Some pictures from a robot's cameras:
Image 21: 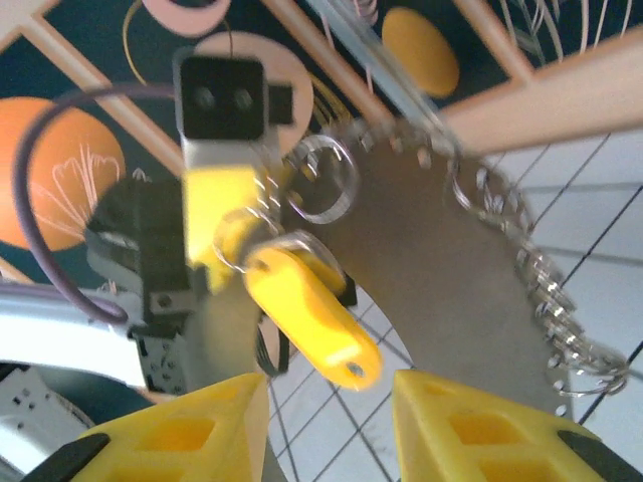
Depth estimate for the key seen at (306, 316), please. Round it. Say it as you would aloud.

eleven centimetres

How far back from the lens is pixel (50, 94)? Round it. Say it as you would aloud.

sixty-seven centimetres

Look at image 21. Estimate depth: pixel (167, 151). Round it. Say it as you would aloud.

seventy-three centimetres

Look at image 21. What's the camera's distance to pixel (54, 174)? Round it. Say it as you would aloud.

sixty-nine centimetres

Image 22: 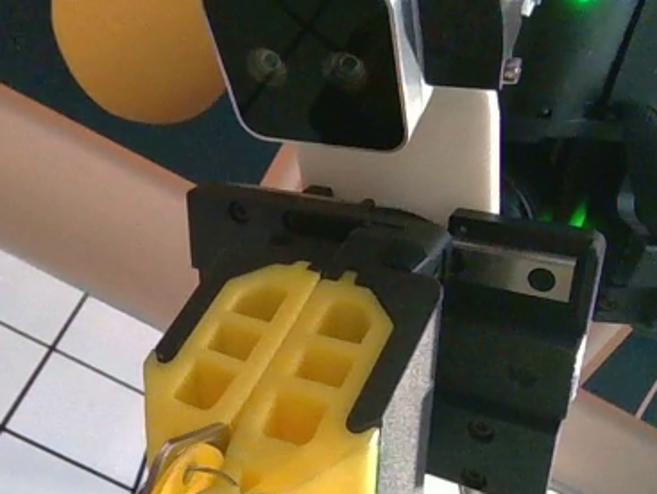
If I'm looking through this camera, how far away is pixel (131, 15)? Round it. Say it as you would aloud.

sixty-one centimetres

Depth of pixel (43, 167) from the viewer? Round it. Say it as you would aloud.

sixty-seven centimetres

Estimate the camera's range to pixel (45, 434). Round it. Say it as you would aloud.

forty-six centimetres

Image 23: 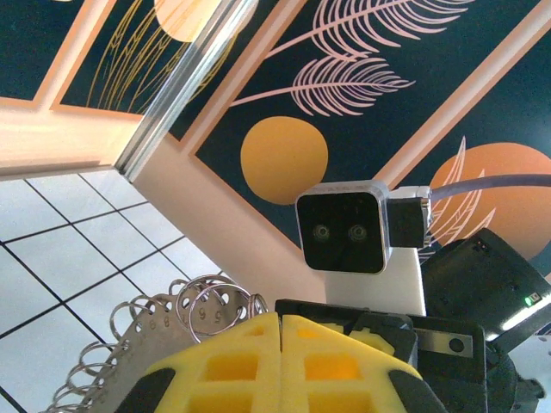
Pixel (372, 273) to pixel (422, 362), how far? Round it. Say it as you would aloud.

five centimetres

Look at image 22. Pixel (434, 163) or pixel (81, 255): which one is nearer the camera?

pixel (434, 163)

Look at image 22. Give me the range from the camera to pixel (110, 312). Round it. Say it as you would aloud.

sixty-two centimetres

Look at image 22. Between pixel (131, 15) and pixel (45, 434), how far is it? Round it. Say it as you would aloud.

thirty-seven centimetres

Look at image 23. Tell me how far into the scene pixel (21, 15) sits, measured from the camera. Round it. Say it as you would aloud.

thirty-six centimetres

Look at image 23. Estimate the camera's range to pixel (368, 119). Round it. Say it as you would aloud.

sixty-three centimetres

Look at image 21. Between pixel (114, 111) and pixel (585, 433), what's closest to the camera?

pixel (585, 433)

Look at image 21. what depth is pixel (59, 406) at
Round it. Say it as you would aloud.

forty-one centimetres

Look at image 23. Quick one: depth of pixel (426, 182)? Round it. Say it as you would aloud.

sixty-three centimetres

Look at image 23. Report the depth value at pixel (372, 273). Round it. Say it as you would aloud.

sixteen centimetres

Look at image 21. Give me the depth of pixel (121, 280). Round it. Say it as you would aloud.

twenty-six centimetres

